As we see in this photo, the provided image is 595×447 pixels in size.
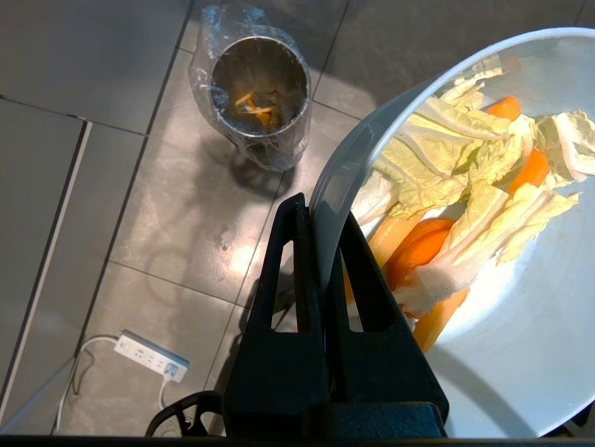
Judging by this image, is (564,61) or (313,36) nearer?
(564,61)

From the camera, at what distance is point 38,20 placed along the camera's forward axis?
425 mm

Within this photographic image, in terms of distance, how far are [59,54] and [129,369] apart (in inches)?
36.46

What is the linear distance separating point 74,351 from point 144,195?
44.4 centimetres

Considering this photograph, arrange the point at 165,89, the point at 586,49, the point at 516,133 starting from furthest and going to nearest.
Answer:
1. the point at 165,89
2. the point at 516,133
3. the point at 586,49

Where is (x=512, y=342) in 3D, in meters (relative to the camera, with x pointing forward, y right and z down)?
(0.178, 0.093, 0.052)

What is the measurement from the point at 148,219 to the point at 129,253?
0.360 feet

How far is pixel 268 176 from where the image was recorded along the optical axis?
1.095 meters

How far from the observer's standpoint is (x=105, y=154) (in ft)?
2.457

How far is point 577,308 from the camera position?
0.168 metres

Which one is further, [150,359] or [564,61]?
[150,359]

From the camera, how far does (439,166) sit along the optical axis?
4.47 inches

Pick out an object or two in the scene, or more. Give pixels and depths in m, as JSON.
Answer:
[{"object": "dish", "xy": [563, 323], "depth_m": 0.170}, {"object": "trash bin", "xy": [261, 102], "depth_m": 0.995}, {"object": "power strip", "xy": [152, 363], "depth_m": 1.108}]

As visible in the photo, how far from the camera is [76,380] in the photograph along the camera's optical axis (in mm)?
1126

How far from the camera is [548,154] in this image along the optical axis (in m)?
0.123

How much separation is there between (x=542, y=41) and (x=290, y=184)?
1016 mm

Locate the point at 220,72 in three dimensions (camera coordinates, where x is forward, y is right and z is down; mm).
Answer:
(786, -151, -295)

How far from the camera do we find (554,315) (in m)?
0.173
